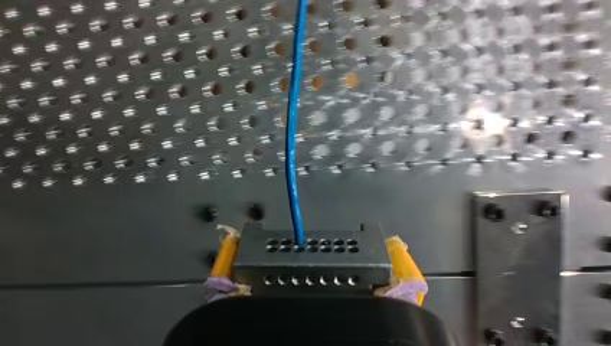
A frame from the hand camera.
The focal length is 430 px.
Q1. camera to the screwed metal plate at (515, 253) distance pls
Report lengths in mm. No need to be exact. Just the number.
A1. 256

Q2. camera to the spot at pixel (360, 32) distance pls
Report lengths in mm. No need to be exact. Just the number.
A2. 242

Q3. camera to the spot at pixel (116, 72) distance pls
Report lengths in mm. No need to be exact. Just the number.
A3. 255

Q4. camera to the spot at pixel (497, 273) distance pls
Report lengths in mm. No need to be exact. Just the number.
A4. 260

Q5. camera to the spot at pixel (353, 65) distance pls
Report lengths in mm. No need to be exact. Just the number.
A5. 246

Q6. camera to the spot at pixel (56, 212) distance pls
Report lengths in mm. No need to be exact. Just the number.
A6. 275

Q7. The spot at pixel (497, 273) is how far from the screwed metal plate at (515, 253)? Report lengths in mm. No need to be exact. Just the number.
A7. 16

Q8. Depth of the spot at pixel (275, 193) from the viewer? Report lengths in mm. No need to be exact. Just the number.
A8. 263

